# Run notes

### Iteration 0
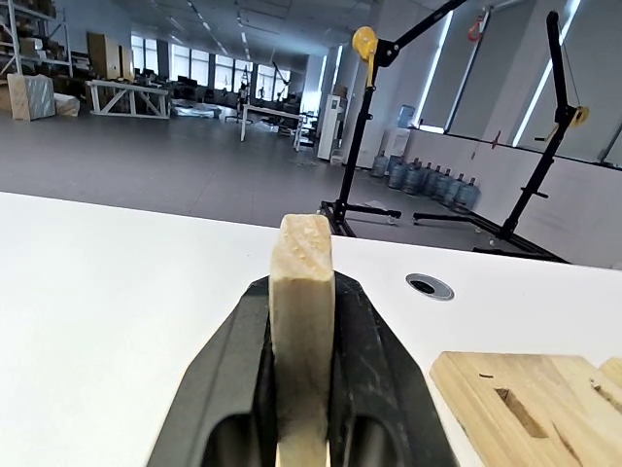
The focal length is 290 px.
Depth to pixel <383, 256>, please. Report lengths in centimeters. Close to 42.7 cm.
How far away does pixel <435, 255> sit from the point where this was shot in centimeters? Around 46.8 cm.

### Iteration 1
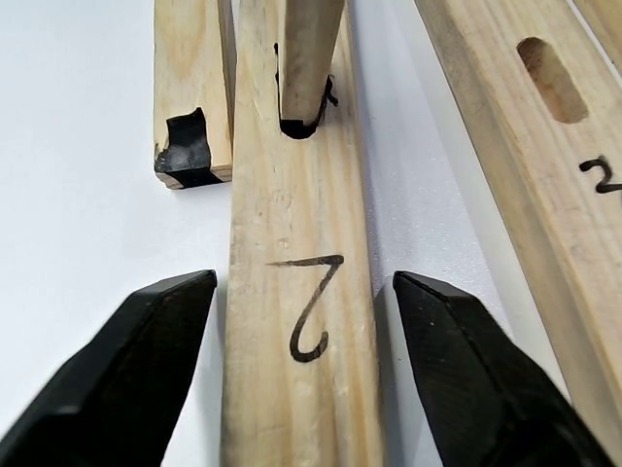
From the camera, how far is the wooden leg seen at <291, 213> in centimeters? Close to 8.8 cm.
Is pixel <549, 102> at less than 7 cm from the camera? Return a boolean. False
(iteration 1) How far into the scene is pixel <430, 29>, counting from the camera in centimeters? Approximately 13.5 cm.

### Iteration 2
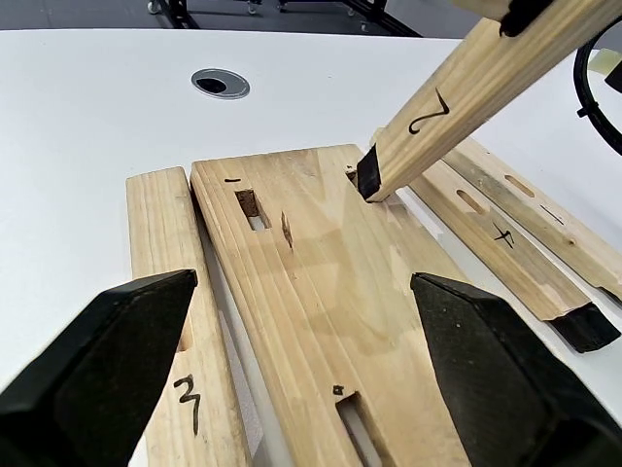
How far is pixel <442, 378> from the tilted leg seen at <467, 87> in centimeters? Roughly 14.9 cm.
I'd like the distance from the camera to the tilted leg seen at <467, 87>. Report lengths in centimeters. The tilted leg seen at <467, 87> sits about 15.4 cm away.
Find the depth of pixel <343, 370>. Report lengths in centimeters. The camera is 13.8 cm from pixel <343, 370>.
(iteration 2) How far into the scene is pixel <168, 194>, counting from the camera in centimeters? It's about 18.2 cm away.

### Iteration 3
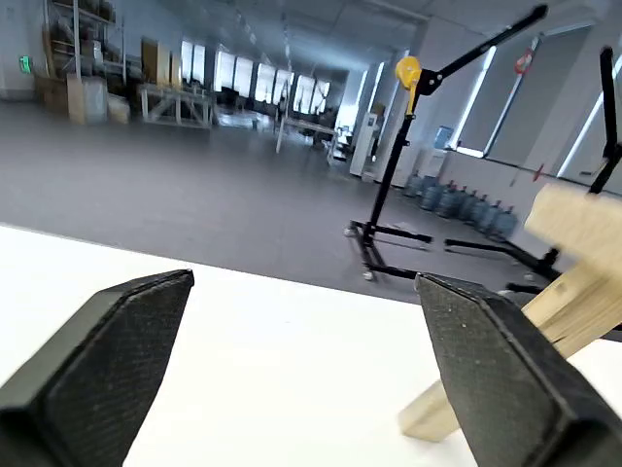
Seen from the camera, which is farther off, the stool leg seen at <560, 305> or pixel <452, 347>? The stool leg seen at <560, 305> is deeper.
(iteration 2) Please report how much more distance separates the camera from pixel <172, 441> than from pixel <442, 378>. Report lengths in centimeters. About 3.1 cm further away.
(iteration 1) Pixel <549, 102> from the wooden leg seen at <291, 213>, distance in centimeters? I get 10.7 cm.
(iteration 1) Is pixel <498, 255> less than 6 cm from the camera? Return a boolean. False
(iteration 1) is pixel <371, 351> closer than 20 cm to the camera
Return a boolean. True
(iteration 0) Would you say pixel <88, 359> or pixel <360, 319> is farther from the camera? Pixel <88, 359>, by depth.
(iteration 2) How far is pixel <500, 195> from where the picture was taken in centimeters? About 28.4 cm from the camera.
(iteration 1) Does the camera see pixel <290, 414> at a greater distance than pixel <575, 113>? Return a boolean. False
